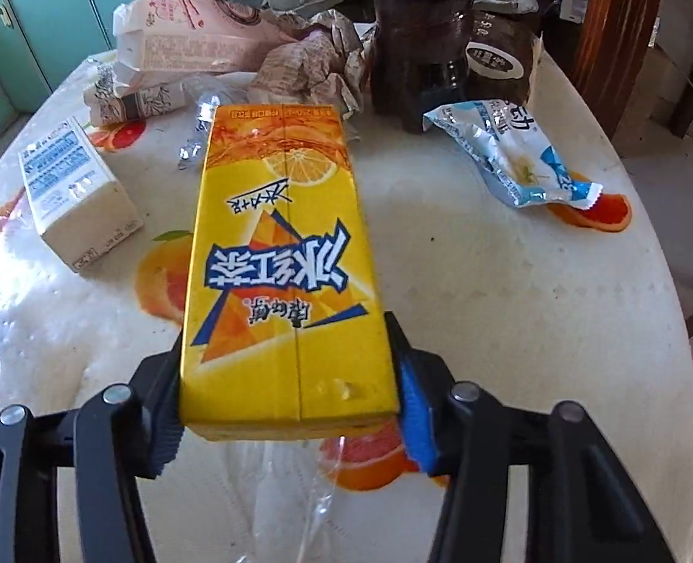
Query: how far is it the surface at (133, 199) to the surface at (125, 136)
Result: Around 7.4 centimetres.
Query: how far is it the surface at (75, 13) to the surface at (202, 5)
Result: Around 96.3 centimetres.
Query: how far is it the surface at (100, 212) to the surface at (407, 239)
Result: Around 15.7 centimetres.
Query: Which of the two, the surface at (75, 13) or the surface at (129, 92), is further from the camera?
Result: It's the surface at (75, 13).
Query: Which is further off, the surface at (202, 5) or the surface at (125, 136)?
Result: The surface at (125, 136), by depth.
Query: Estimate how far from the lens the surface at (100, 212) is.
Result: The depth is 15.9 centimetres.
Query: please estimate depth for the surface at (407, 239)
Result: Somewhere near 18.5 centimetres.
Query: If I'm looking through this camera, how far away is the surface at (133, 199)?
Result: The surface at (133, 199) sits about 19.9 centimetres away.
